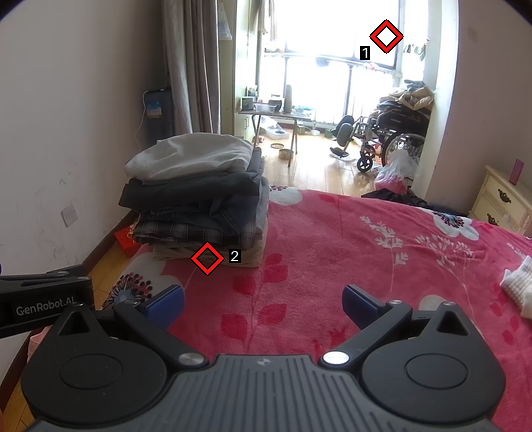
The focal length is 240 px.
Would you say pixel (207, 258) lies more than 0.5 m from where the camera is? no
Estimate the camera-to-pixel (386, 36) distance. roughly 2.04 m
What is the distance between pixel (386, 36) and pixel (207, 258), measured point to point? roughly 3.26 m
